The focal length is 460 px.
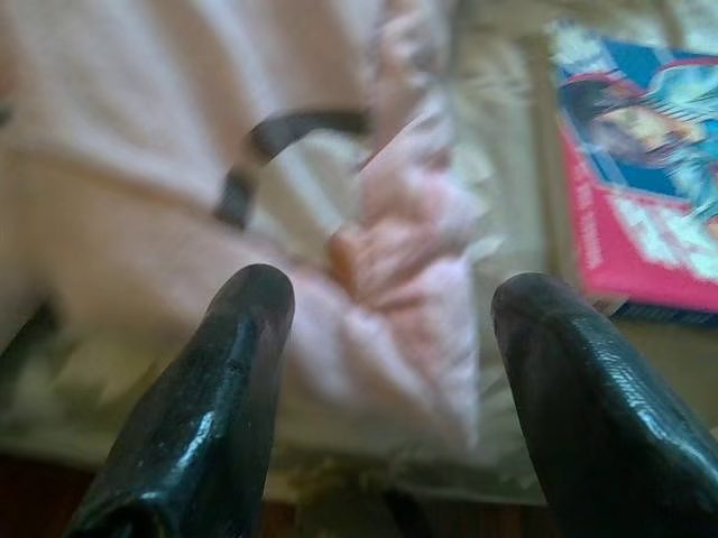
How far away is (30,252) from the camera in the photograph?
5.47 inches

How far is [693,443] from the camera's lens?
0.175 feet

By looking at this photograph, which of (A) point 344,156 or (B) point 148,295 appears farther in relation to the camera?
(A) point 344,156

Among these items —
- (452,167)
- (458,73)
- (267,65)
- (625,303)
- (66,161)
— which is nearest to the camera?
(66,161)

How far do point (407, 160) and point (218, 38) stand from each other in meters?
0.07

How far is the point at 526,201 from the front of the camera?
0.20 metres

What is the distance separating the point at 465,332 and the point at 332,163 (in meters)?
0.08

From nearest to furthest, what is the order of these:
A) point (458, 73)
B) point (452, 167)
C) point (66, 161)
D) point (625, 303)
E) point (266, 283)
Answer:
point (266, 283)
point (66, 161)
point (625, 303)
point (452, 167)
point (458, 73)

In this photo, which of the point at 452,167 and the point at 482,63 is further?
the point at 482,63

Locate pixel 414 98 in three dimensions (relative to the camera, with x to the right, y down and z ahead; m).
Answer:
(0.021, -0.066, 0.174)

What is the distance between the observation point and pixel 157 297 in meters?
0.14

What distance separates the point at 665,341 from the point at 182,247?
0.18 metres

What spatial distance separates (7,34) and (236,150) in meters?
0.07

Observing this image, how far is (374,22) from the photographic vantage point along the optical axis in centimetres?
16.7

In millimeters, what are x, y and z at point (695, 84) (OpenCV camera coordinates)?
(169, -94, 226)

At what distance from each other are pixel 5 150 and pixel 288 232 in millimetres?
89

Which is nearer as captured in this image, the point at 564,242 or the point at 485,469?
the point at 564,242

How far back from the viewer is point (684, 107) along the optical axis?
21.8 cm

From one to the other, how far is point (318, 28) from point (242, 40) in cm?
2.7

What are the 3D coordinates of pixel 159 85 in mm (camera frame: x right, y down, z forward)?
(-60, -55, 133)

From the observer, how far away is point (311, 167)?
15.3 cm

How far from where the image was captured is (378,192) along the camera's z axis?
163 millimetres

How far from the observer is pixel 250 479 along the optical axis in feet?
0.22
